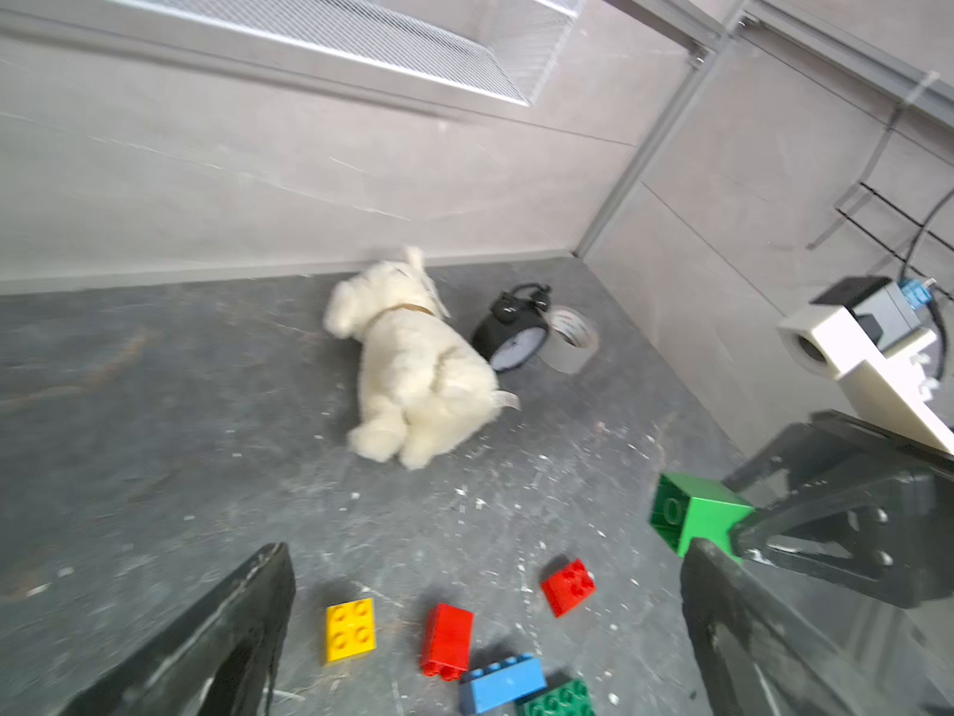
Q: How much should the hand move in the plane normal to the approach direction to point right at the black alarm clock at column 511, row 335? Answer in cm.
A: The sideways and vertical offset from the gripper's axis to the black alarm clock at column 511, row 335 is 3.3 centimetres to the right and 13.1 centimetres down.
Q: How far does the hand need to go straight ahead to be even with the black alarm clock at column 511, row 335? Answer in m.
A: Along the gripper's pointing direction, the black alarm clock at column 511, row 335 lies ahead of the fingertips by 0.388 metres.
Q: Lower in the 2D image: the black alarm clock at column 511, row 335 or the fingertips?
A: In the 2D image, the fingertips appear lower than the black alarm clock at column 511, row 335.
